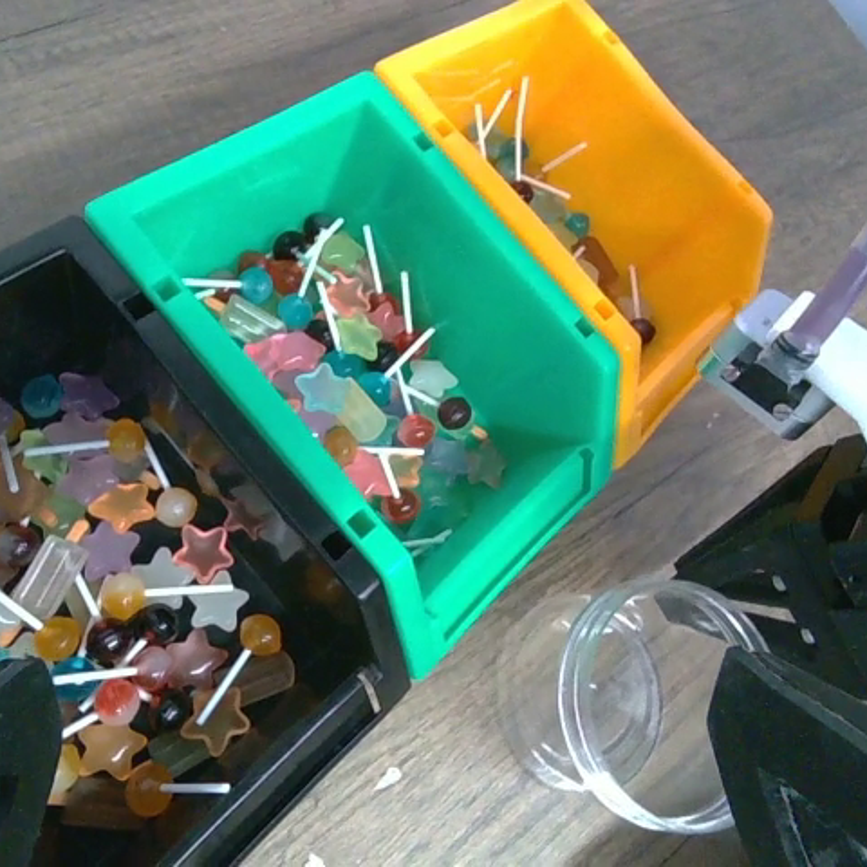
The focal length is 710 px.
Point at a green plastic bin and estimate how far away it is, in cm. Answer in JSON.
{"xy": [347, 154], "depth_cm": 27.7}
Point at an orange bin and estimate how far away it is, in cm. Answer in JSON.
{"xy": [669, 206], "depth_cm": 32.9}
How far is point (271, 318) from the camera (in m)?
0.284
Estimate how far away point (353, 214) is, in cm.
30.1
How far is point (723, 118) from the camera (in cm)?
44.2
